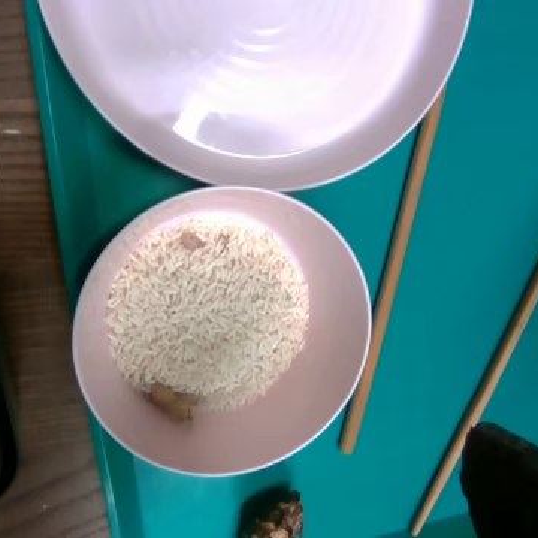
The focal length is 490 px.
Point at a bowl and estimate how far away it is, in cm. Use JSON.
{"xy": [233, 441], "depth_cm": 21.6}
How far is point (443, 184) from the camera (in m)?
0.251
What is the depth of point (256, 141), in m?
0.220
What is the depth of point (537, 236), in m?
0.270
